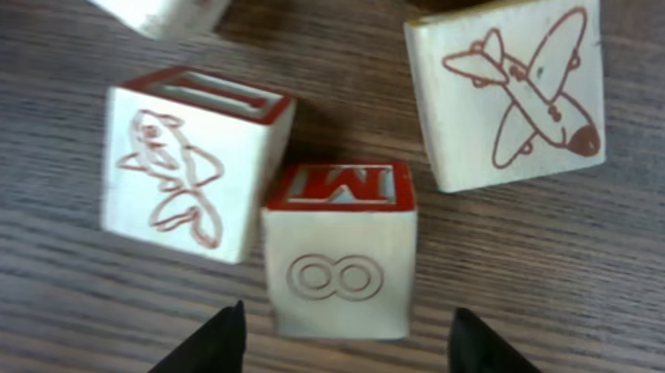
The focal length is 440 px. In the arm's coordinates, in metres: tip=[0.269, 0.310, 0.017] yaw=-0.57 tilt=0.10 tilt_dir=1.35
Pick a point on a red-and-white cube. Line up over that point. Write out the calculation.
Red-and-white cube: at (341, 210)
Where the gripper would land: (346, 328)
Gap right in the picture ≈ -0.002 m
Gap up in the picture ≈ 0.029 m
Picture right, in the arm's axes = (cos(yaw), sin(yaw)) = (cos(-0.57), sin(-0.57)) = (0.842, -0.540)
Picture up, in the arm's axes = (-sin(yaw), cos(yaw)) = (0.540, 0.842)
Move = gap right * picture right + gap up * picture up = -0.002 * (0.842, -0.540) + 0.029 * (0.540, 0.842) = (0.014, 0.025) m
Target = tip + move = (0.269, 0.310) + (0.014, 0.025) = (0.283, 0.335) m
Length of the move = sqrt(0.014^2 + 0.025^2) = 0.029 m
Lined up before the move (within 0.02 m)? 0.029 >= 0.02, so no
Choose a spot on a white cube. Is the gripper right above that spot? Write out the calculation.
White cube: at (199, 126)
Where the gripper would land: (346, 328)
Gap right in the picture ≈ -0.027 m
Gap up in the picture ≈ 0.046 m
Picture right, in the arm's axes = (cos(yaw), sin(yaw)) = (cos(-0.57), sin(-0.57)) = (0.842, -0.540)
Picture up, in the arm's axes = (-sin(yaw), cos(yaw)) = (0.540, 0.842)
Move = gap right * picture right + gap up * picture up = -0.027 * (0.842, -0.540) + 0.046 * (0.540, 0.842) = (0.002, 0.053) m
Target = tip + move = (0.269, 0.310) + (0.002, 0.053) = (0.271, 0.363) m
Length of the move = sqrt(0.002^2 + 0.053^2) = 0.053 m
Lined up (within 0.02 m)? 0.053 >= 0.02, so no
